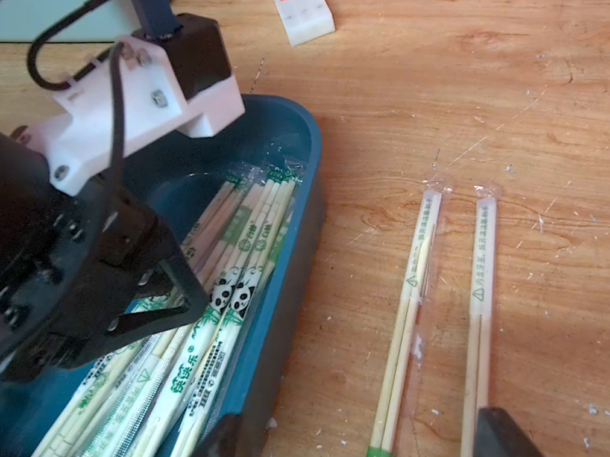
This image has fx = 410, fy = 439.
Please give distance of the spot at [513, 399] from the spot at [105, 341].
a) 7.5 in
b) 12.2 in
a
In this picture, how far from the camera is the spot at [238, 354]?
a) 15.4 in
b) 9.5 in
b
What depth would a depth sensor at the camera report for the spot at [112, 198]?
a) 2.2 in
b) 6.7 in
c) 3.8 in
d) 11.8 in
b
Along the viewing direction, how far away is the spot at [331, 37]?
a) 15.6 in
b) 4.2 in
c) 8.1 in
a
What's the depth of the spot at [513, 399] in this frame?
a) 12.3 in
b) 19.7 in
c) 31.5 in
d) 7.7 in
d
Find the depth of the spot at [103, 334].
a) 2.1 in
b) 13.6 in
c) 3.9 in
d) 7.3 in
d
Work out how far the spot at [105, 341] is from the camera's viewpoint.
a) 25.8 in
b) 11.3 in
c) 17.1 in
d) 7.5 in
d
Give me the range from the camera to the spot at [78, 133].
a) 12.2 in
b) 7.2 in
b
